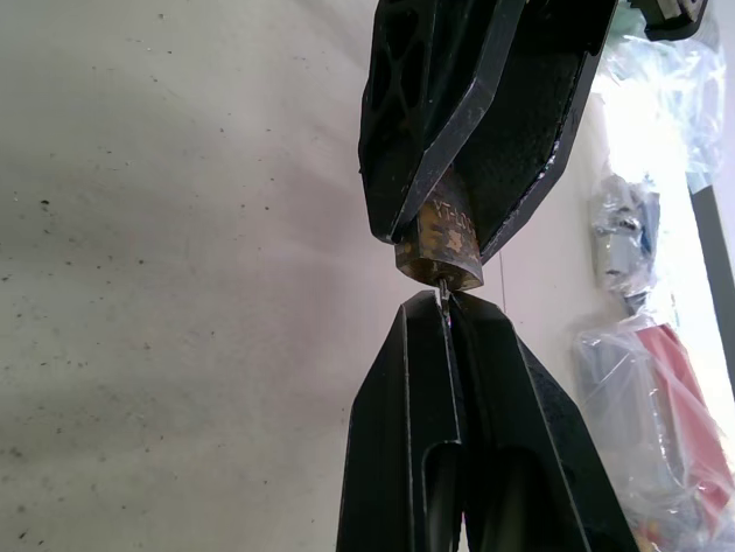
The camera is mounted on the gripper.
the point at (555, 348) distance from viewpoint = 31 centimetres
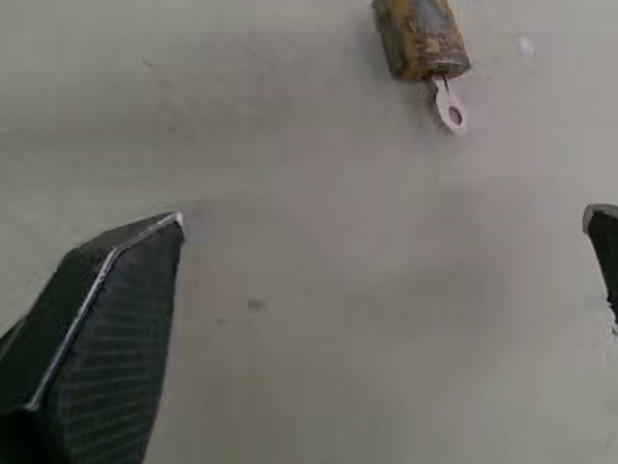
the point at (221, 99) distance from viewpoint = 13 centimetres
